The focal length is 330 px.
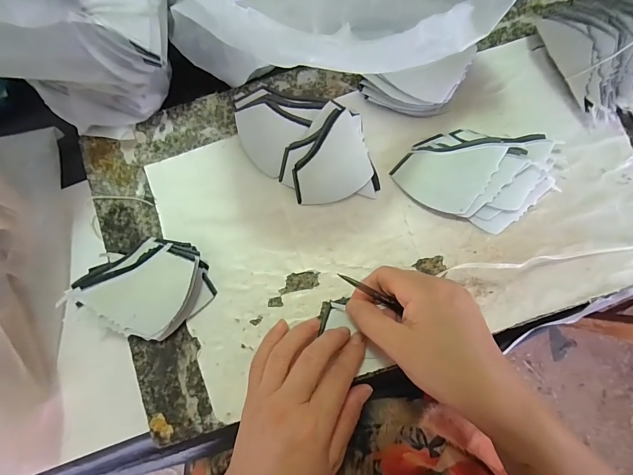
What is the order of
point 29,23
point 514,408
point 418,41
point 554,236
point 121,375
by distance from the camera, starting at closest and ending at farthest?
1. point 418,41
2. point 514,408
3. point 29,23
4. point 554,236
5. point 121,375

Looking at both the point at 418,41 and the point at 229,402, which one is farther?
the point at 229,402

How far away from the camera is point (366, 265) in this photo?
1.003 ft

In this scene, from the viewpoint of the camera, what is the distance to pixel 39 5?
222 mm

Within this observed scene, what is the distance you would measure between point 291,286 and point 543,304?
22.7cm

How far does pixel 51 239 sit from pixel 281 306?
0.234 metres

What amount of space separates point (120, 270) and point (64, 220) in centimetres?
11.1

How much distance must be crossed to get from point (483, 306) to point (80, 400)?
39.4 centimetres

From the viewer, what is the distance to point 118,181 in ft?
1.043

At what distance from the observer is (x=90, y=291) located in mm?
276

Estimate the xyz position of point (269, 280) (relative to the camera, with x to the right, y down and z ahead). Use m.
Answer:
(-0.043, 0.039, 0.305)

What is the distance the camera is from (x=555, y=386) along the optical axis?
0.998 meters

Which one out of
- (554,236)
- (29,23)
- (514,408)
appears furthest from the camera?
(554,236)

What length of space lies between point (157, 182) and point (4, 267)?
14.6cm

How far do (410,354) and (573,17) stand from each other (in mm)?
303

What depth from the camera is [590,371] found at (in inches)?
39.93

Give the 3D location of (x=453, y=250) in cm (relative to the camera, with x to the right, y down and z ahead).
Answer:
(12.6, 1.2, 30.6)

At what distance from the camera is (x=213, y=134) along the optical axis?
0.322m

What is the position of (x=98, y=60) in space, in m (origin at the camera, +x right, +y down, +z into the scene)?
(-0.167, -0.136, 0.255)

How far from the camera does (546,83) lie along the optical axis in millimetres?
323

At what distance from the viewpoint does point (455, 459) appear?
0.334 m

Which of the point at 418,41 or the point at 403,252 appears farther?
the point at 403,252

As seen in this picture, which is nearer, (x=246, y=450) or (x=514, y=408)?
(x=514, y=408)
